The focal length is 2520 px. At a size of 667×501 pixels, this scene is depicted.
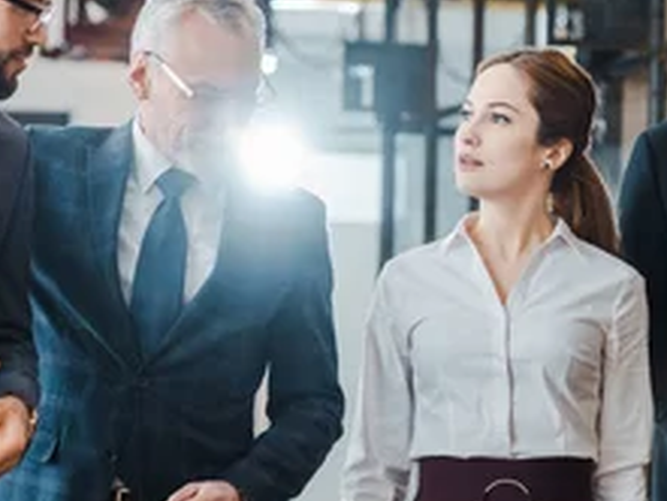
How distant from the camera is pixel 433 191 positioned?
956 centimetres

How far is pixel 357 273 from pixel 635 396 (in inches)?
510

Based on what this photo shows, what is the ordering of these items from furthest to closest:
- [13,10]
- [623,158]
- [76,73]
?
[76,73], [623,158], [13,10]

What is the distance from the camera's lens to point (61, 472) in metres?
3.36

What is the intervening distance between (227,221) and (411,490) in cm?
45

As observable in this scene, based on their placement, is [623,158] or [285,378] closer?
[285,378]

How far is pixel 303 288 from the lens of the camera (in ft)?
11.5

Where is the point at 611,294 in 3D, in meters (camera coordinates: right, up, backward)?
(0.38, -0.06, -3.44)

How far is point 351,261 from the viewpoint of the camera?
1632 centimetres

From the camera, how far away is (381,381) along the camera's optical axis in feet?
11.3

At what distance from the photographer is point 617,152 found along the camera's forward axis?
7148mm

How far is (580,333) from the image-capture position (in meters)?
3.40

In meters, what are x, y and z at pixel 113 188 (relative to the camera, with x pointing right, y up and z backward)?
(-0.30, 0.08, -3.42)

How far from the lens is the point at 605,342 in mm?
3440

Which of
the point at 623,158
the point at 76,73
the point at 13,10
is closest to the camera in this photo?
the point at 13,10

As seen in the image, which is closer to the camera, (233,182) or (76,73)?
(233,182)

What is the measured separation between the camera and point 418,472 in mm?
3424

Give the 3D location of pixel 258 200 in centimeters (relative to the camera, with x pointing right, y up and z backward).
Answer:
(-10, 7, -349)

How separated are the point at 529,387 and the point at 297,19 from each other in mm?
13484

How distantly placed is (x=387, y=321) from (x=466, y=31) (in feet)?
18.8

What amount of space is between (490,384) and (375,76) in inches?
262

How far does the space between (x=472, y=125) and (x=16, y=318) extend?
68 cm

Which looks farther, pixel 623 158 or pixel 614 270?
pixel 623 158
